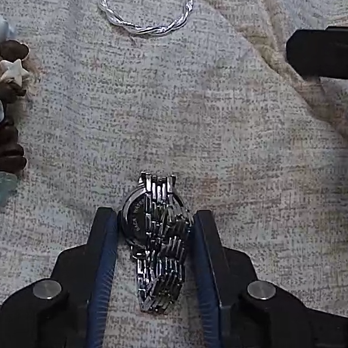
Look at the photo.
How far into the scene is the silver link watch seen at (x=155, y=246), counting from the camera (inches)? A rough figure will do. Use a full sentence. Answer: From where the picture was taken, the silver link watch seen at (x=155, y=246) is about 4 in away.
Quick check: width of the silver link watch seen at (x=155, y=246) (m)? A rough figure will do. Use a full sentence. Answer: A grasp on the silver link watch seen at (x=155, y=246) requires a jaw opening of about 0.02 m.
